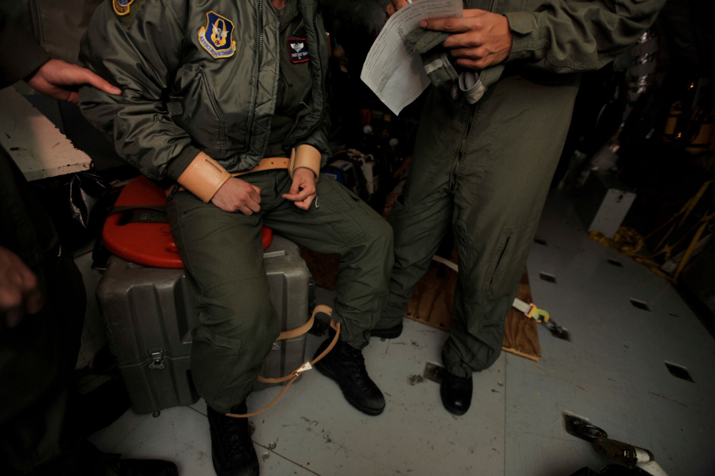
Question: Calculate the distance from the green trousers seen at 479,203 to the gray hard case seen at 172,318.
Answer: 81.7 cm

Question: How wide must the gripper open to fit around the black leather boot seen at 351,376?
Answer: 9.2 cm

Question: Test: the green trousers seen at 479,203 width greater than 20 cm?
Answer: Yep

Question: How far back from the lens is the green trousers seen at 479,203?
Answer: 100.8 cm

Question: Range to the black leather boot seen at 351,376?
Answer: 115.8 cm

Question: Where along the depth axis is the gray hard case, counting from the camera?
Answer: 94.6 cm

